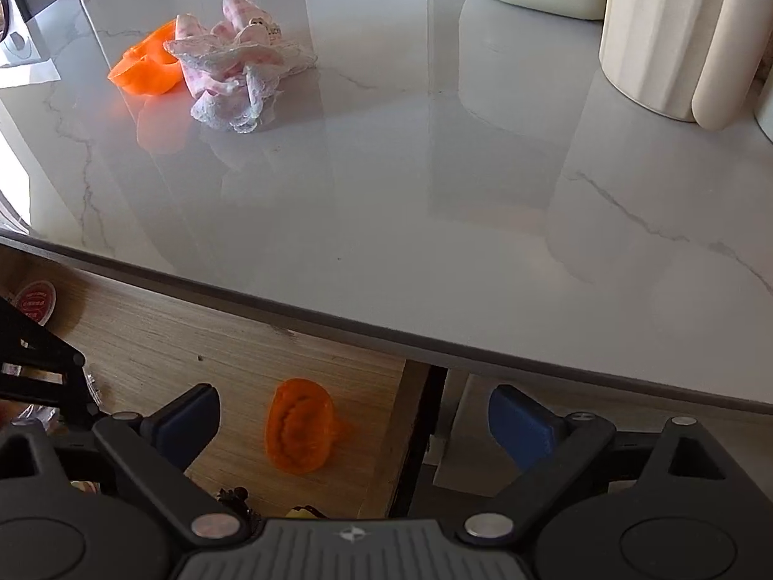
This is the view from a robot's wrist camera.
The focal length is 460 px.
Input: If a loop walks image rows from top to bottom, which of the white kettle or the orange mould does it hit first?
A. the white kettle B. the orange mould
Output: A.
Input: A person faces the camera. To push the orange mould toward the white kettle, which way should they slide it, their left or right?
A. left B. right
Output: A.
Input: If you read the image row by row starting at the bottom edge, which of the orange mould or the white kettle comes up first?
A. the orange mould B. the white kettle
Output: A.
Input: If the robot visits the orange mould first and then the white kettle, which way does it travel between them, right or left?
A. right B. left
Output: A.
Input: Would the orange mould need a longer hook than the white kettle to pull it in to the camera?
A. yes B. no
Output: A.
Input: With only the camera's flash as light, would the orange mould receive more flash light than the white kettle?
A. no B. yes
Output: A.
